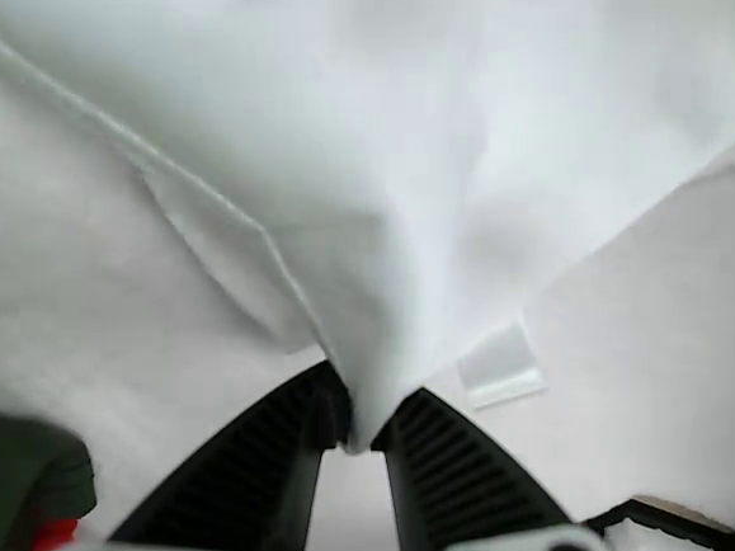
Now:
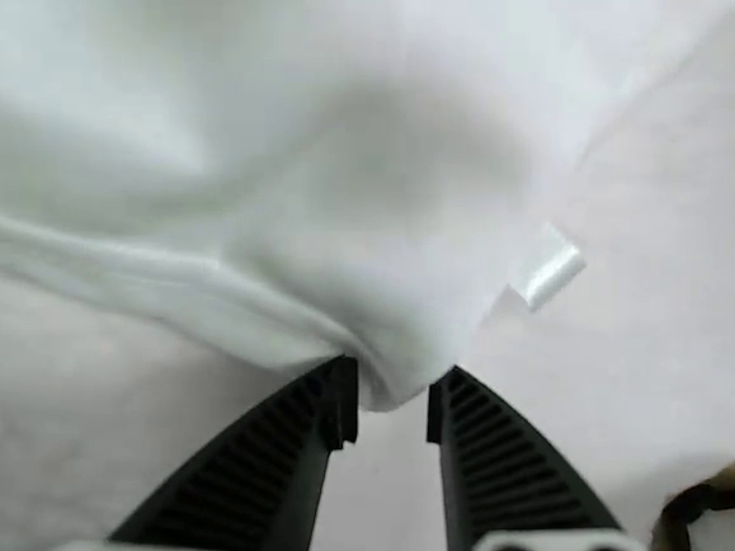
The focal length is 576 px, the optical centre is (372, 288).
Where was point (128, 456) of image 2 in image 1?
[32, 311]
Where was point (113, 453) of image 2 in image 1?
[21, 304]
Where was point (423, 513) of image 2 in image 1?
hidden
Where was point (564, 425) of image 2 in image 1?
hidden
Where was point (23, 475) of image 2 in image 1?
out of view
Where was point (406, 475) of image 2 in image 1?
hidden
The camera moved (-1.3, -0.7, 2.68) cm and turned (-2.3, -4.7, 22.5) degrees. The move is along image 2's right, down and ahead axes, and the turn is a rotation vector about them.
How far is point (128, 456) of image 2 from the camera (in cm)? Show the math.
Match in image 1: (32, 311)
Lens distortion: small
Without the rotation = (32, 311) rotated by (2.3, 4.7, -22.5) degrees = (121, 401)
Disparity in y = 401 − 456 = -55 px
Pixels from centre = 401 − 288 = 113 px
Depth = (focal length × move down − pixels from centre × move ahead) / disparity = (576 × (-0.7) − 113 × 2.68) / (-55) = (-403.2 − 302.84) / (-55) = -706.04 / (-55) = 12.8 cm
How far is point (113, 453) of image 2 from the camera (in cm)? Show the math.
Match in image 1: (21, 304)
Lens distortion: small
Without the rotation = (21, 304) rotated by (2.3, 4.7, -22.5) degrees = (110, 399)
Disparity in y = 399 − 453 = -54 px
Pixels from centre = 399 − 288 = 111 px
Depth = (focal length × move down − pixels from centre × move ahead) / disparity = (576 × (-0.7) − 111 × 2.68) / (-54) = (-403.2 − 297.48) / (-54) = -700.68 / (-54) = 13.0 cm
